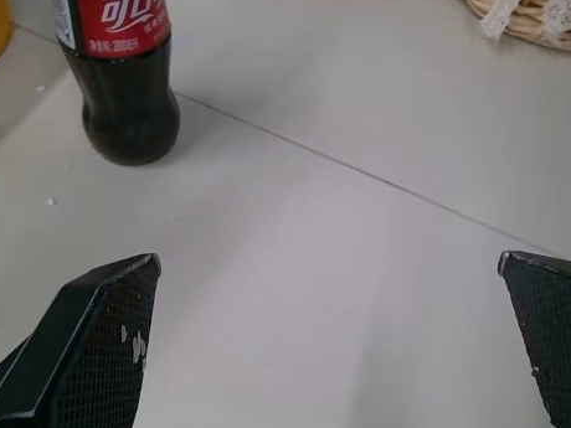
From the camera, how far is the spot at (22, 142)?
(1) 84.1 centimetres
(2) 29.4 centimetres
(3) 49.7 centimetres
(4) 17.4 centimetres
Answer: (2) 29.4 centimetres
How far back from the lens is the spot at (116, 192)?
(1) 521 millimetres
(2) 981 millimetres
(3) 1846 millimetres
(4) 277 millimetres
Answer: (4) 277 millimetres
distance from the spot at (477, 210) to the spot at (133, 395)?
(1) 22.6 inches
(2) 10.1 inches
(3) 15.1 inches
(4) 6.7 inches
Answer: (2) 10.1 inches
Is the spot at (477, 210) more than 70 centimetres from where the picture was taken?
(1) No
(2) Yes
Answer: (1) No
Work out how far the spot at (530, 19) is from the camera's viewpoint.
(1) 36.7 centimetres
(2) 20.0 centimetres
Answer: (1) 36.7 centimetres
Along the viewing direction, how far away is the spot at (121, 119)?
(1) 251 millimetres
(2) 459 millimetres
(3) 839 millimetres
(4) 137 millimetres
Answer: (1) 251 millimetres
